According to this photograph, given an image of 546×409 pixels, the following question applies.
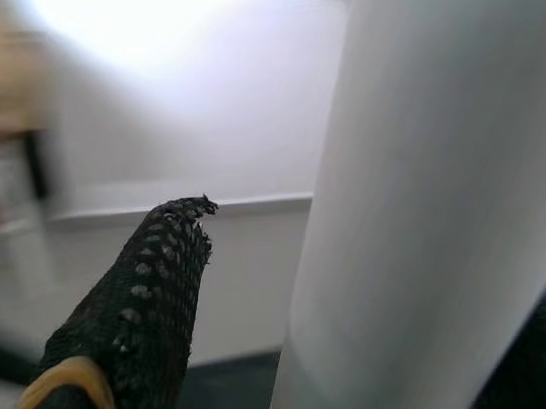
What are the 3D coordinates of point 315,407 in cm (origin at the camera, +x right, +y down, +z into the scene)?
(0.7, 3.2, 6.7)

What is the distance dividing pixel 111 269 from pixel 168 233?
0.038 ft

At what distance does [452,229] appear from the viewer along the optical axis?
0.043 m

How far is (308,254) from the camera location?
0.063 metres

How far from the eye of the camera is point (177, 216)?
3.31 inches

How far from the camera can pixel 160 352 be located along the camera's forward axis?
0.063 m

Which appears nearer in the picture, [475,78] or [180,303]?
[475,78]

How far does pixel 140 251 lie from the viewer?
7.1 cm

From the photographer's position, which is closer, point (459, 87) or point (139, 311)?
point (459, 87)

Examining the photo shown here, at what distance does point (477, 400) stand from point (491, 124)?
0.149 ft

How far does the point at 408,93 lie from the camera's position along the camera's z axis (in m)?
0.040

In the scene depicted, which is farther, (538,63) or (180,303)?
(180,303)

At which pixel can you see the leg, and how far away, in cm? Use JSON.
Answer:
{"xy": [435, 200], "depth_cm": 4.2}

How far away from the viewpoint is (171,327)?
6.6cm

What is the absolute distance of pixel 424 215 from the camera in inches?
1.72

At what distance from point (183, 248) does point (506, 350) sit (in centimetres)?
5.4

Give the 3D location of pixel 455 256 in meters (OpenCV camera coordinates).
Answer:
(0.020, 0.006, 0.045)

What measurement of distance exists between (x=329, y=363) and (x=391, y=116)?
1.50 inches
